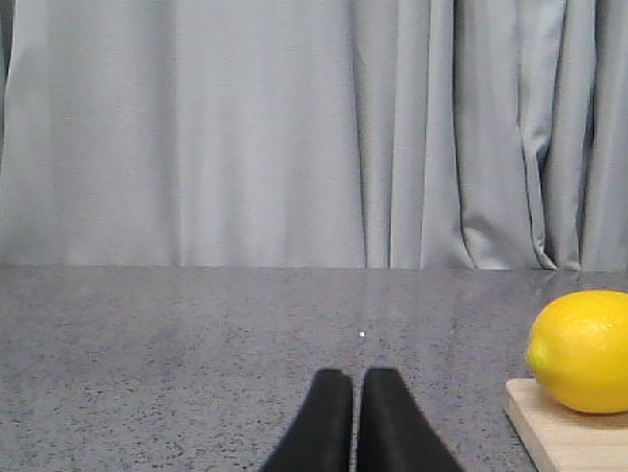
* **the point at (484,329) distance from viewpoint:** 55.8 centimeters
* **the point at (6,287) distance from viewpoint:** 66.4 centimeters
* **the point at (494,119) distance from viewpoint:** 69.4 centimeters
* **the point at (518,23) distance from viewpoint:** 67.4 centimeters
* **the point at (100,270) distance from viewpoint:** 72.2 centimeters
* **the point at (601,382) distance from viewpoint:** 34.6 centimeters
